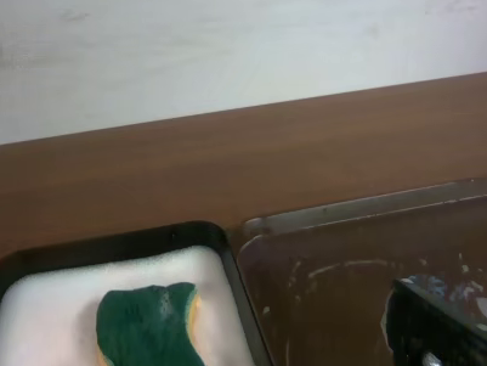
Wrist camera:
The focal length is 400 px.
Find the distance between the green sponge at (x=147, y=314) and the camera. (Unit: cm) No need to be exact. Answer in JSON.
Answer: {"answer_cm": 26}
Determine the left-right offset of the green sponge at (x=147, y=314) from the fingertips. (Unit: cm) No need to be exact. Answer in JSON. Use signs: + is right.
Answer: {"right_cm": -3}
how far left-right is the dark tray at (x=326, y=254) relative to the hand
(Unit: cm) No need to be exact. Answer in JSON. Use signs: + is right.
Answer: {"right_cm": 11}
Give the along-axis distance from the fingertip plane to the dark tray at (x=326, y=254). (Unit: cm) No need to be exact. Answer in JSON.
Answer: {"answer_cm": 20}
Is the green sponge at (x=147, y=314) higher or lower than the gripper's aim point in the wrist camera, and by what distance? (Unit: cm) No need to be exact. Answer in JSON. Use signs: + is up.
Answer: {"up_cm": -13}
